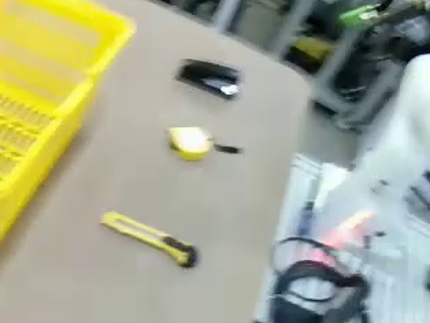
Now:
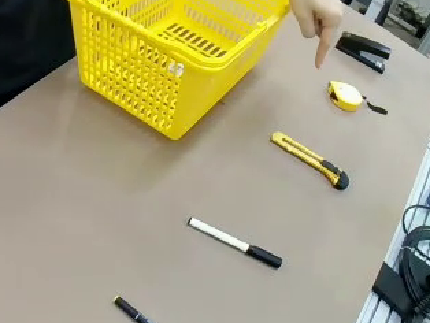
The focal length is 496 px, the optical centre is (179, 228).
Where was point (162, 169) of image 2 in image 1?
out of view
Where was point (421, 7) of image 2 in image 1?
out of view
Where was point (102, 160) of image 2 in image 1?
out of view
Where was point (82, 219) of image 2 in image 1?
out of view
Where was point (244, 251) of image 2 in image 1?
out of view
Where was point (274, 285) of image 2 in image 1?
out of view
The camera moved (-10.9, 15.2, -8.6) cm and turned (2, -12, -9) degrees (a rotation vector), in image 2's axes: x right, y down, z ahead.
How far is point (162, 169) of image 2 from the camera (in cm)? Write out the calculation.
Match in image 1: out of view, so can't triangulate
Estimated depth ≈ 69.9 cm
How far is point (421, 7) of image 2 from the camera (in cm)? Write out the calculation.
Match in image 1: out of view, so can't triangulate
Estimated depth ≈ 299.4 cm
